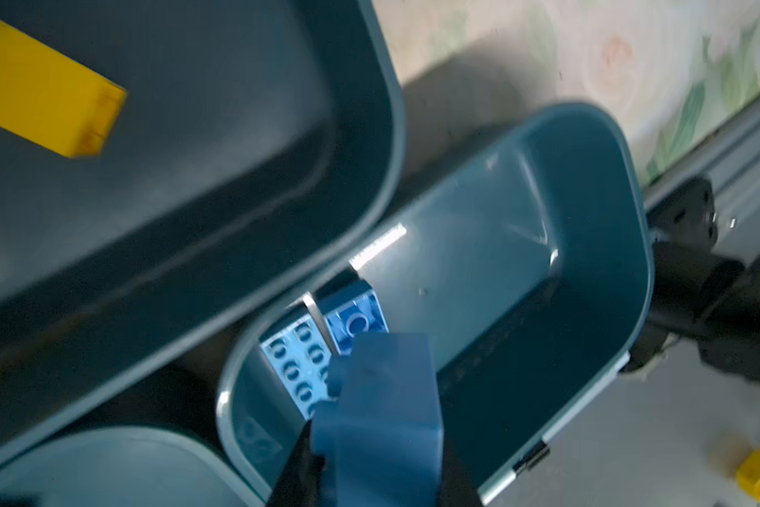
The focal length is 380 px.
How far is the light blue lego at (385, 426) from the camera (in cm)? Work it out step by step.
True size ~ 2.3 cm
Opposite edges: (311, 426), (443, 426)
Apparent size = 443 - 311 = 132 px
Depth = focal length * true size / apparent size = 380 * 2.3 / 132 = 6.6 cm
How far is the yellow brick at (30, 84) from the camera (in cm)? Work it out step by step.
True size ~ 3.1 cm
Opposite edges: (8, 130), (49, 47)
Apparent size = sqrt((49 - 8)**2 + (130 - 47)**2) = 93 px
Depth = focal length * true size / apparent size = 380 * 3.1 / 93 = 12.7 cm
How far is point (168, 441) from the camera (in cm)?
14.7
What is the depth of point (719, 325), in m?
0.233
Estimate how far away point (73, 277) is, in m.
0.178
